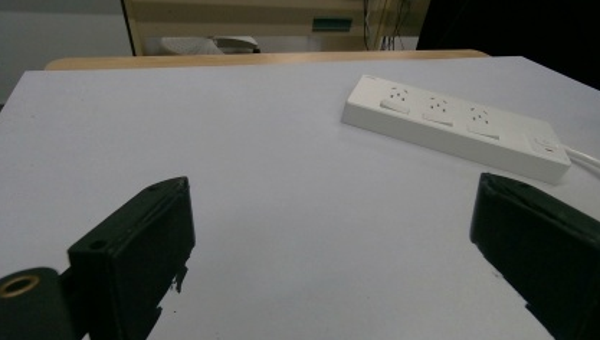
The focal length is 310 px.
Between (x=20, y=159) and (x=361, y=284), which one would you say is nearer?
(x=361, y=284)

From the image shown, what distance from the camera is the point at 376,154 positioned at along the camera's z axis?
0.297 metres

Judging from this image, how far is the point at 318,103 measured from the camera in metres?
0.366

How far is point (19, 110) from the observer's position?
0.942 ft

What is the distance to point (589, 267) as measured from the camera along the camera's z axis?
0.197 ft

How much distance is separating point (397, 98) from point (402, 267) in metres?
0.202

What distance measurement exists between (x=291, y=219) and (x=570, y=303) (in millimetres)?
171

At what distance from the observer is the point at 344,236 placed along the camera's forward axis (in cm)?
21.5

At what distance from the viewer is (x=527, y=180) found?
293mm

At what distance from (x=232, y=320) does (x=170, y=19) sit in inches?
56.28

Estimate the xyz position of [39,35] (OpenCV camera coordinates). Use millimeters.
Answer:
(-963, -498, 1146)

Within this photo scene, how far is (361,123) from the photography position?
1.076 ft

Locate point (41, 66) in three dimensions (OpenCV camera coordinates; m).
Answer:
(-1.009, -0.401, 1.205)

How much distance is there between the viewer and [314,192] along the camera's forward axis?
9.70 inches

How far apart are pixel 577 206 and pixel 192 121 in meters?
0.358

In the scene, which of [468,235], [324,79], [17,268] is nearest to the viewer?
[17,268]

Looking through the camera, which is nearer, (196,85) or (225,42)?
(196,85)

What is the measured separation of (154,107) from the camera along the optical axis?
12.50 inches

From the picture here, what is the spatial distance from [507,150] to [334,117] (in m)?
0.169

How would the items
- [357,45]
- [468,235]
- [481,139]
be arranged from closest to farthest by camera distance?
[468,235] < [481,139] < [357,45]

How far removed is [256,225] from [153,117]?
0.170m

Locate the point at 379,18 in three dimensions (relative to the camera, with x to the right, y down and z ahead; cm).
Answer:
(40.3, -77.3, 158.3)

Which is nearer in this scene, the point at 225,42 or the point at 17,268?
the point at 17,268
